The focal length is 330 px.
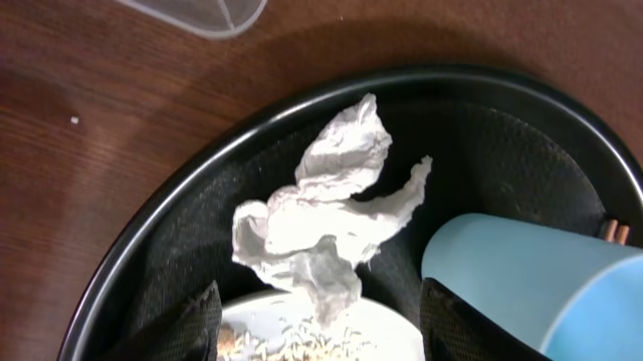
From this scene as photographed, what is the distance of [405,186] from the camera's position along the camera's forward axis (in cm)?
17.5

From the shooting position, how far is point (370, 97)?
0.489 feet

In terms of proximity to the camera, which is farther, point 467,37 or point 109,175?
point 467,37

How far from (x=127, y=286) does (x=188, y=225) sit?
36 mm

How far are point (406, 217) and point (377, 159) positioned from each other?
4.1 centimetres

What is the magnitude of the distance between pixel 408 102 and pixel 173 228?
0.130 meters

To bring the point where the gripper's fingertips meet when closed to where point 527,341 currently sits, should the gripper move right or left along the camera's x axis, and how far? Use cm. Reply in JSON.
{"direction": "right", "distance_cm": 6.8}

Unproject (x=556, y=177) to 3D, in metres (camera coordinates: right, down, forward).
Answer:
(0.147, -0.002, 0.203)

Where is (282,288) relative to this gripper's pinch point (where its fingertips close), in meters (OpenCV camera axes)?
(-0.019, 0.019, 0.066)

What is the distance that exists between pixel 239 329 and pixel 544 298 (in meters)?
0.133

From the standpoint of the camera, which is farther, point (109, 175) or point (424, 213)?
point (424, 213)

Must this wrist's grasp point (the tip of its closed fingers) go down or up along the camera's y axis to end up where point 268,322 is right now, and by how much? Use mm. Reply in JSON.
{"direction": "down", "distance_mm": 39}

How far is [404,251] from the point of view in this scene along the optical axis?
186 mm

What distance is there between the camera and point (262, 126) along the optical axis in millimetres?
138

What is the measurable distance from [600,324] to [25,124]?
0.865 feet

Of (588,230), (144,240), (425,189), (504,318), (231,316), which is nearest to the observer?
(504,318)

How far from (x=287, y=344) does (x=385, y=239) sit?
0.076 m

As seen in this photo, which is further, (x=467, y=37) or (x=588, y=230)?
(x=588, y=230)

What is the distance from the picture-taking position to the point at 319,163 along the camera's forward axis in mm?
144

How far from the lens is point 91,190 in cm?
14.3

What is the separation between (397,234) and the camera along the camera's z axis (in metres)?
0.183

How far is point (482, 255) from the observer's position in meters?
0.144

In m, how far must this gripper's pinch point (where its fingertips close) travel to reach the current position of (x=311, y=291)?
0.067

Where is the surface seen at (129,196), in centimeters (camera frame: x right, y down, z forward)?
(-8.8, 0.7, 14.7)

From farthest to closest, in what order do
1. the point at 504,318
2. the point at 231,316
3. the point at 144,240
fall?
the point at 231,316 → the point at 144,240 → the point at 504,318

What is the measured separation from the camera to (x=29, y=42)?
0.423 ft

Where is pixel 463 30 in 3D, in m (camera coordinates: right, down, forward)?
(0.077, -0.082, 0.176)
